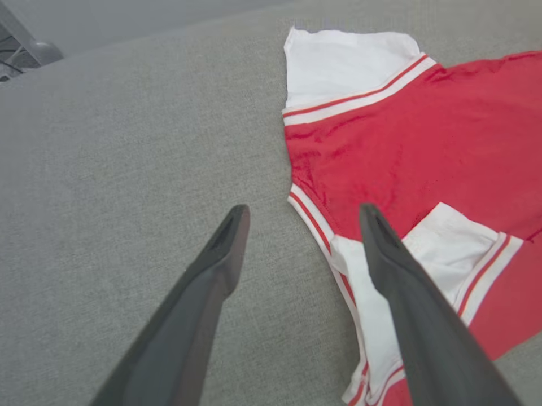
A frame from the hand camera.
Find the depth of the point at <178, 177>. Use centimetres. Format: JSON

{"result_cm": 23.2}

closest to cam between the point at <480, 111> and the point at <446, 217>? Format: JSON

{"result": "point at <446, 217>"}

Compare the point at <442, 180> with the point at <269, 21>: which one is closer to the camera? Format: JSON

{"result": "point at <442, 180>"}

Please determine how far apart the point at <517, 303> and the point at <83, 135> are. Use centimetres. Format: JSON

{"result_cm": 38.2}

